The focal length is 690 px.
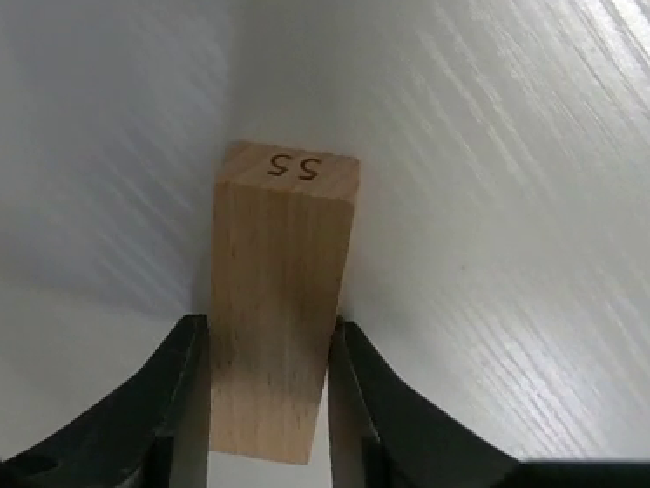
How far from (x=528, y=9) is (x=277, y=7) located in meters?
0.039

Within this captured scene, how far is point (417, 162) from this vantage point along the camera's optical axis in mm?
124

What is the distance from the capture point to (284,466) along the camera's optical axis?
180mm

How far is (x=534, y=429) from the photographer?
164 millimetres

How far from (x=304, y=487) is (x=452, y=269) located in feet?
0.271

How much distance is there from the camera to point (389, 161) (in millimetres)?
124

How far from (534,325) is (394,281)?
31 millimetres

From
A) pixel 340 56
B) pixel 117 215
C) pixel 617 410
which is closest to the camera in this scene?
pixel 340 56

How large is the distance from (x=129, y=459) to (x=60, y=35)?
0.249ft

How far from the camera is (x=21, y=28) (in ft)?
0.373

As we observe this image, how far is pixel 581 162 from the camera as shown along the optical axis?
0.399 feet

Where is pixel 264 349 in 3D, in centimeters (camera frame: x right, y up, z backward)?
(-1.2, -2.1, -13.4)

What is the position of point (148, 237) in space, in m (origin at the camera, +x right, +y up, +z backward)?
(-0.036, 0.001, -0.139)

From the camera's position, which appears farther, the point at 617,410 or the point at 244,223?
the point at 617,410

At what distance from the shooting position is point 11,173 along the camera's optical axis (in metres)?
0.132

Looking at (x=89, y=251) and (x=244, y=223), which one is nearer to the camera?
(x=244, y=223)

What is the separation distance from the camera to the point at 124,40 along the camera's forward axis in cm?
11.4

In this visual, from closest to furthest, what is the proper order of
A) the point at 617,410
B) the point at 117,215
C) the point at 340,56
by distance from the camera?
the point at 340,56, the point at 117,215, the point at 617,410

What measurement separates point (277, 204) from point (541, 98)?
4.7 cm

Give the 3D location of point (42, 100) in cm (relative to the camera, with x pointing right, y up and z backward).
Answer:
(-5.2, 2.6, -12.2)

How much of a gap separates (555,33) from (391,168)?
0.035 meters

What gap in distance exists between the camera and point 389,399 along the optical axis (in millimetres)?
97

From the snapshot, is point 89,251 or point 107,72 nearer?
point 107,72
